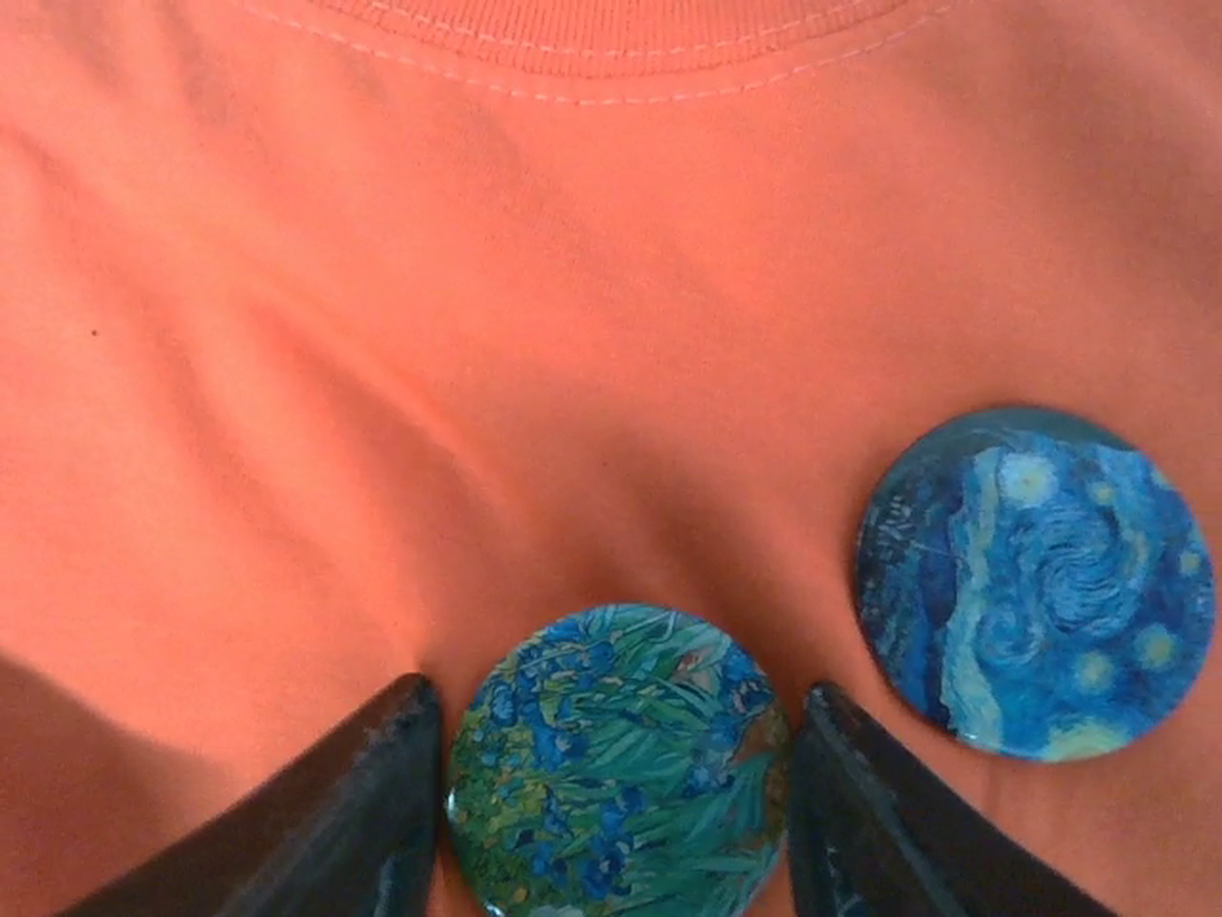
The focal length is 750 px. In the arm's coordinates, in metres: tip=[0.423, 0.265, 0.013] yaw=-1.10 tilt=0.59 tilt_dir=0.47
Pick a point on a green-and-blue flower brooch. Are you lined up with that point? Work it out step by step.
Green-and-blue flower brooch: pixel (615, 767)
Going straight down, the gripper lands at: (621, 709)
Gap right in the image ≈ 0.000 m
Gap up in the image ≈ -0.005 m
Image right, in the arm's axes = (cos(yaw), sin(yaw)) = (cos(-1.10), sin(-1.10)) = (0.454, -0.891)
Image up, in the arm's axes = (-sin(yaw), cos(yaw)) = (0.891, 0.454)
Move = gap right × image right + gap up × image up = 0.000 × (0.454, -0.891) + (-0.005) × (0.891, 0.454) = (-0.004, -0.002) m
Goal = tip + move = (0.423, 0.265) + (-0.004, -0.002) = (0.419, 0.263) m
Distance to move = √((-0.004)² + (-0.002)²) = 0.004 m
Lined up (within 0.02 m)? 0.004 < 0.02, so yes
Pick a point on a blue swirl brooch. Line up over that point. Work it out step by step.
Blue swirl brooch: pixel (1032, 583)
Going straight down, the gripper lands at: (621, 709)
Gap right in the image ≈ 0.051 m
Gap up in the image ≈ 0.016 m
Image right, in the arm's axes = (cos(yaw), sin(yaw)) = (cos(-1.10), sin(-1.10)) = (0.454, -0.891)
Image up, in the arm's axes = (-sin(yaw), cos(yaw)) = (0.891, 0.454)
Move = gap right × image right + gap up × image up = 0.051 × (0.454, -0.891) + 0.016 × (0.891, 0.454) = (0.037, -0.038) m
Goal = tip + move = (0.423, 0.265) + (0.037, -0.038) = (0.460, 0.227) m
Distance to move = √(0.037² + (-0.038)²) = 0.053 m
Lined up to begin with (within 0.02 m)? 0.053 ≥ 0.02, so no
